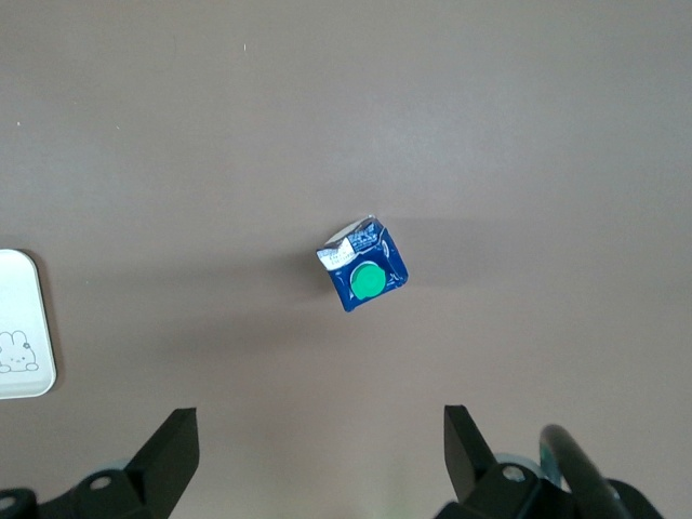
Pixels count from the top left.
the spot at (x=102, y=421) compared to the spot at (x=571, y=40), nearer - The spot at (x=571, y=40).
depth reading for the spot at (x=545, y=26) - 54.6 cm.
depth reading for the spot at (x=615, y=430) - 63.4 cm.
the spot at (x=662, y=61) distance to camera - 55.2 cm.
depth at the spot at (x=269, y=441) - 63.6 cm.
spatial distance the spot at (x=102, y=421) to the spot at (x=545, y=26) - 84.6 cm.
